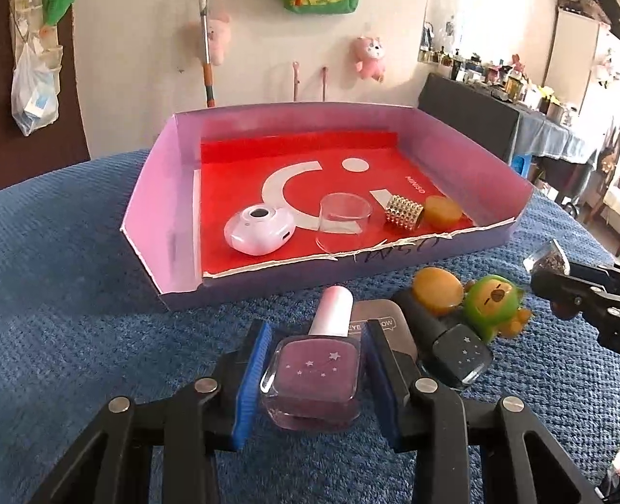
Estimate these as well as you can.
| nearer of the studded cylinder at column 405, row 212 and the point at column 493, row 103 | studded cylinder at column 405, row 212 |
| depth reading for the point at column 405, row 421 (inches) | 2.5 |
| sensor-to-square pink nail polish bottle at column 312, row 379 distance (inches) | 3.6 |
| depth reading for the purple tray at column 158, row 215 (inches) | 7.5 |
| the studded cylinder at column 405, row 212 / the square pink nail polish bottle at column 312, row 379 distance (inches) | 7.3 |
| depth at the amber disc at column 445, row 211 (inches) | 9.8 |
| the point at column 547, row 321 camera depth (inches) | 7.1 |
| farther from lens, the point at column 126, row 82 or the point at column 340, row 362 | point at column 126, row 82 |
